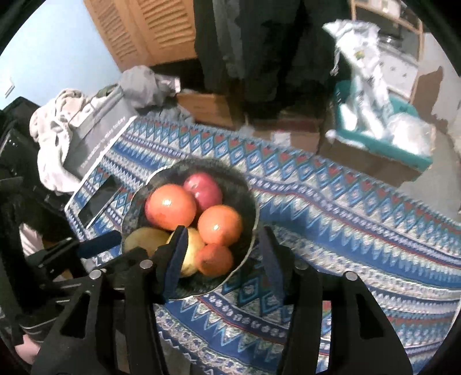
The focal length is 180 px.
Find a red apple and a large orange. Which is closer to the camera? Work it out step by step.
Red apple: pixel (200, 184), depth ≈ 27.6 cm
Large orange: pixel (219, 226), depth ≈ 23.8 cm
Depths: 23.8 < 27.6
Closer: large orange
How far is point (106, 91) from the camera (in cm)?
53.4
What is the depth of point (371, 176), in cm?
40.6
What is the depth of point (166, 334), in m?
0.191
